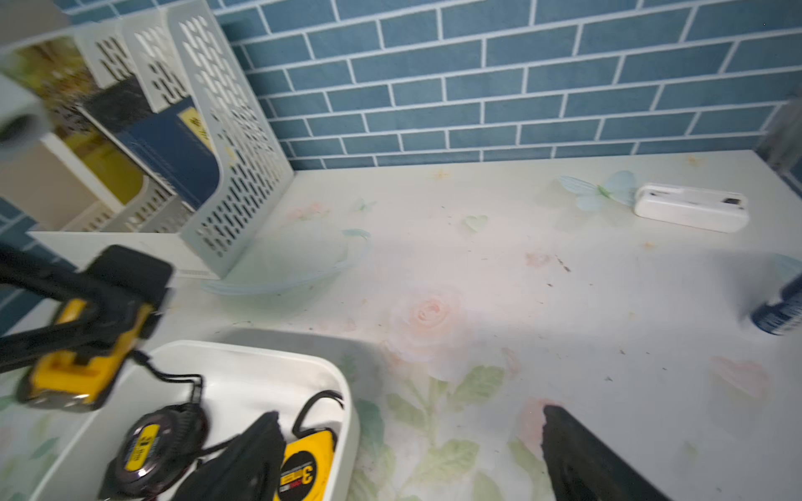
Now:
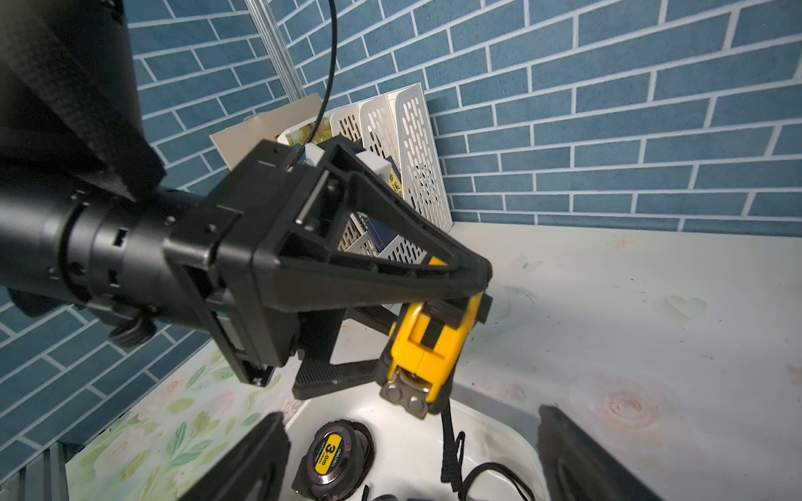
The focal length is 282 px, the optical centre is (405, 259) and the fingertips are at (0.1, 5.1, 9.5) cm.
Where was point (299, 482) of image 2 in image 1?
[108, 489]
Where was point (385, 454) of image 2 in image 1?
[221, 421]
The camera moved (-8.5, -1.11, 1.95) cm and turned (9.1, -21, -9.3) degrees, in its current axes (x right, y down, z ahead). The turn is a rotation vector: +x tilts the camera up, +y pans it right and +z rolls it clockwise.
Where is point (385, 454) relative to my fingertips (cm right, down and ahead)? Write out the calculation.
Same point in image 1: (221, 421)
Lens distortion: small
With the camera's turn undone = (221, 421) rotated by (-9.1, 21, 9.3) degrees = (311, 430)
Parallax in x = 311 - 385 = -74 px
Pixels from centre = 311 - 405 = -94 px
Depth = (focal length · move right - pixels from centre · move ahead) / parallax = (282 · (-8.5) - (-94) · 1.95) / (-74) = (-2397 - (-183.3)) / (-74) = -2213.7 / (-74) = 29.9 cm
Right of the camera ≈ -2.1 cm
Down from the camera ≈ 19.2 cm
Offset = (right, down, depth) - fingertips = (-2.1, 19.2, 29.9) - (0.1, 5.1, 9.5) = (-2.2, 14.1, 20.4) cm
Would closing now pinch that exact spot? no
